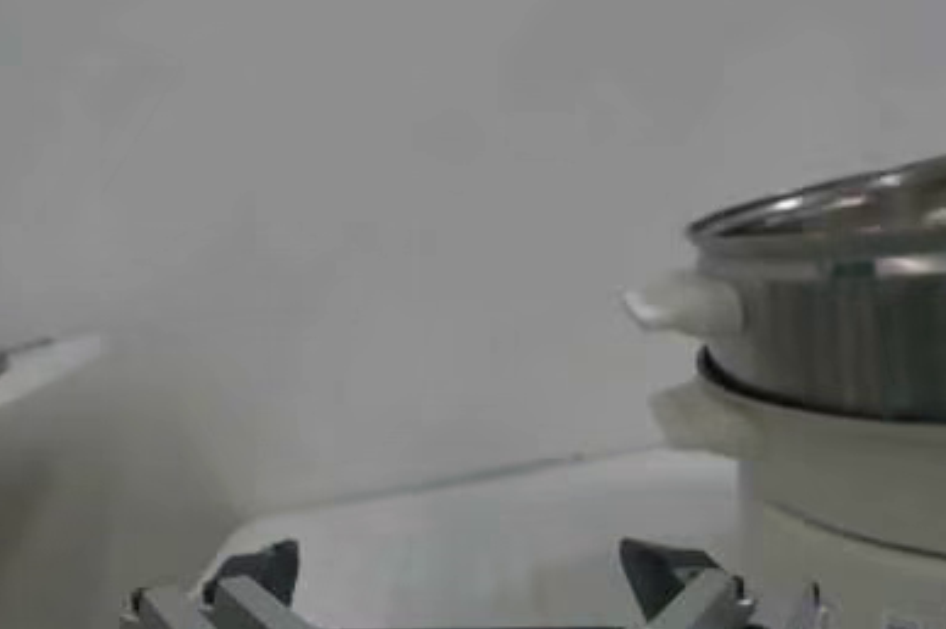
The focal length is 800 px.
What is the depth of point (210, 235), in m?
0.74
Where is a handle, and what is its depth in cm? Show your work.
Position in the image: (691, 303)
Opposite edges: (625, 303), (739, 303)
Apparent span = 739 - 625 = 114 px
Physical span ≈ 5.5 cm
Distance from the camera = focal length × physical span / apparent span = 800 × 5.5 / 114 = 38.6 cm
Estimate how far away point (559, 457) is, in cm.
75.5
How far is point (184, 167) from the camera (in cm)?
72.5
